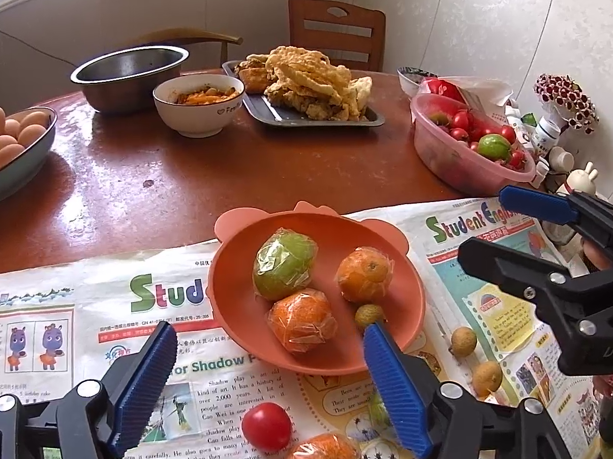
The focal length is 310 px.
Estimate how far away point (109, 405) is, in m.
0.07
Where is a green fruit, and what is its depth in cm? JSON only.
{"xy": [283, 263], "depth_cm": 20.3}
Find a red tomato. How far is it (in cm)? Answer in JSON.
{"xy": [266, 425], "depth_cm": 15.2}
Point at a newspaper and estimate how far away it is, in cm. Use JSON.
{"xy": [14, 332], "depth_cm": 18.0}
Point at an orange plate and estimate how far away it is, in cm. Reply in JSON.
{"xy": [400, 326], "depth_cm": 20.8}
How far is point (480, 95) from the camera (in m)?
0.38
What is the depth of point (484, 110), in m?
0.40
